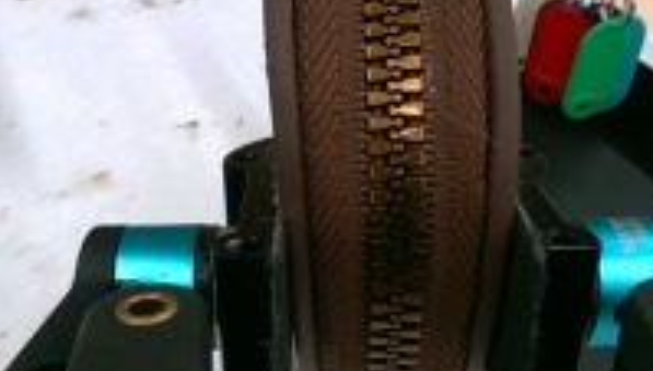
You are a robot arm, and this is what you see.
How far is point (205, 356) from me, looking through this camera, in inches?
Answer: I'd say 2.7 inches.
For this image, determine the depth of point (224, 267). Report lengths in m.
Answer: About 0.085 meters from the camera.
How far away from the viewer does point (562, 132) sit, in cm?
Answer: Somewhere near 33.0 centimeters.
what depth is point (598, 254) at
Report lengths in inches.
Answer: Around 3.4 inches.
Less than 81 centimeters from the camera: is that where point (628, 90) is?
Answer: yep
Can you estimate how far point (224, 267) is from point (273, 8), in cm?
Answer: The distance is about 3.3 centimeters.
